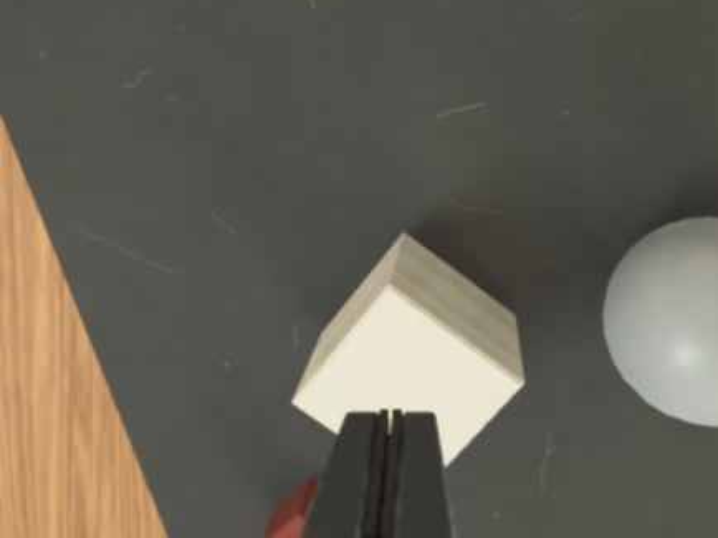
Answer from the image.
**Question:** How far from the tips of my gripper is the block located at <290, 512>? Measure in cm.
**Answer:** 16.8 cm from the fingertips.

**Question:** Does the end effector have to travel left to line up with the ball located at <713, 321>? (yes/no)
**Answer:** no

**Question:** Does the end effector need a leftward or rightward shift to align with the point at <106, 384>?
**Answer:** My answer: left.

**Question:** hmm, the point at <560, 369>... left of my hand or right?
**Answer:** Pretty sure it's right.

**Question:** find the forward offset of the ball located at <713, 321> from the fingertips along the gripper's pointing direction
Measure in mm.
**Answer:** Looks like 61 mm.

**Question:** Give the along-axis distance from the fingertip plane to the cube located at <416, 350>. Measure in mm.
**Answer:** Approximately 74 mm.

